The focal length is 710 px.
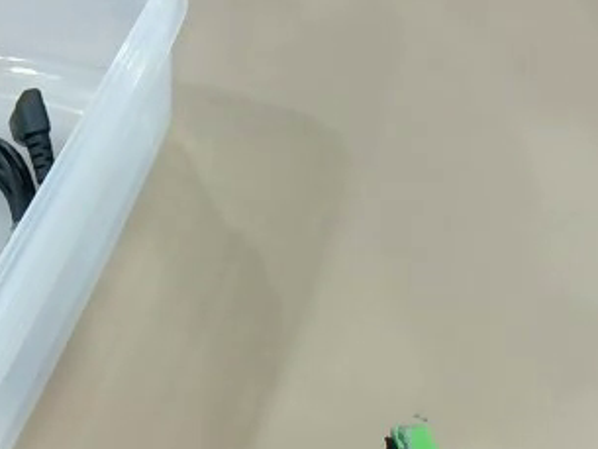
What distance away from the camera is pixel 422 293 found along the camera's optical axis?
14.49 inches

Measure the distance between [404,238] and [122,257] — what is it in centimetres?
15.3

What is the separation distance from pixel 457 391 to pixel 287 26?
264 millimetres

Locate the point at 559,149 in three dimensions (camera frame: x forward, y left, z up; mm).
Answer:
(421, -162, 47)

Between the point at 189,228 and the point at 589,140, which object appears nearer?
the point at 189,228

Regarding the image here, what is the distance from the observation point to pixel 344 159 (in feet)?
1.347

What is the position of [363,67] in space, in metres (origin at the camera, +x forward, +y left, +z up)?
(0.449, -0.043, 0.100)

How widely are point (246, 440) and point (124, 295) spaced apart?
0.101m

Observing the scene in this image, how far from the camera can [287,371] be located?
344 millimetres

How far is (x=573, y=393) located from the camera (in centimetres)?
34.2

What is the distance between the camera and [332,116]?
0.427 meters

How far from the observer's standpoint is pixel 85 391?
0.334 metres

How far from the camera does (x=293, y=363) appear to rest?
346 mm

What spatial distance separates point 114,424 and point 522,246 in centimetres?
23.8

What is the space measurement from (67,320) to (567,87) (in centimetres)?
34.6

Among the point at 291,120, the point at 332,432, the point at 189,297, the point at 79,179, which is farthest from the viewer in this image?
the point at 291,120

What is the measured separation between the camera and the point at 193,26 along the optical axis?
46.8cm

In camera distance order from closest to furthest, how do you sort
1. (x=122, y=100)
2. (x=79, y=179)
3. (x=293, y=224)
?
1. (x=79, y=179)
2. (x=122, y=100)
3. (x=293, y=224)

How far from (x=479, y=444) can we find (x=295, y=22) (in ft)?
0.966

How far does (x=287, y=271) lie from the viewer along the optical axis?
1.223 feet

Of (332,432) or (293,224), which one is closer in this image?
(332,432)

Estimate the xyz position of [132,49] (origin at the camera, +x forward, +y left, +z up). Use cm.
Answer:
(30.4, 7.2, 7.9)

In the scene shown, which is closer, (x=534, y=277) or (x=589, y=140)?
(x=534, y=277)
